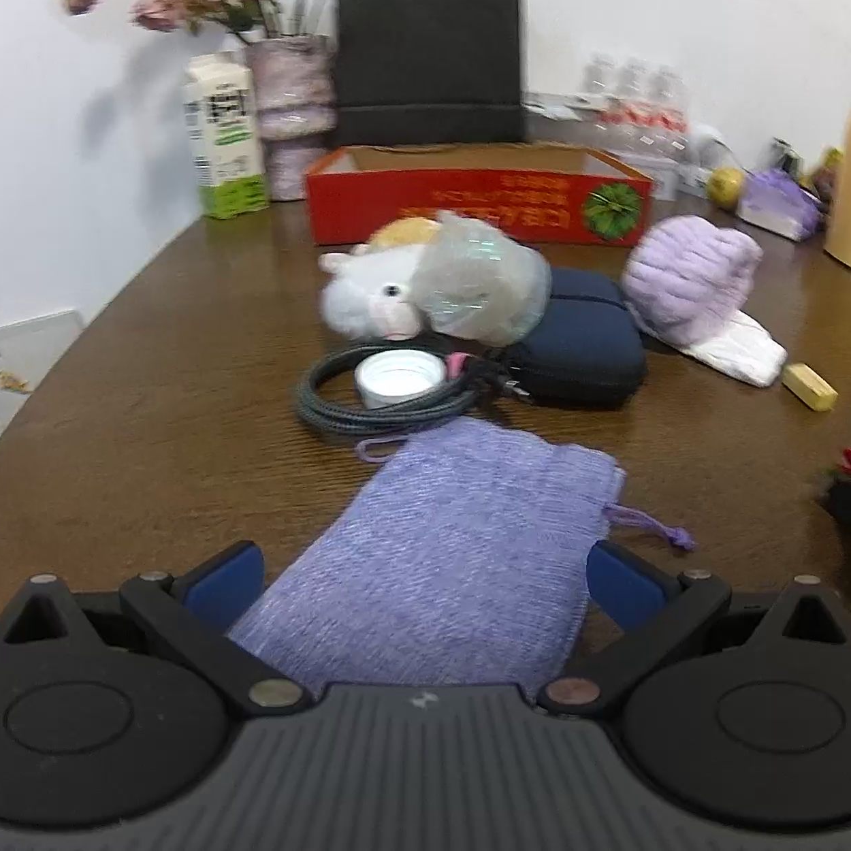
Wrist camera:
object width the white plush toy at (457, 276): 50 mm
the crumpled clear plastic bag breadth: 62 mm
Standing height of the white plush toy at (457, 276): 80 mm
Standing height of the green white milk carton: 213 mm
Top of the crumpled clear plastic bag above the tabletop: 81 mm
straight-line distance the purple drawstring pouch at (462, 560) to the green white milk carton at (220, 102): 627 mm
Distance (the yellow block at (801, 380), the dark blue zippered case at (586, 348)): 147 mm
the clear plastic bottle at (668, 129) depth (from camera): 663 mm
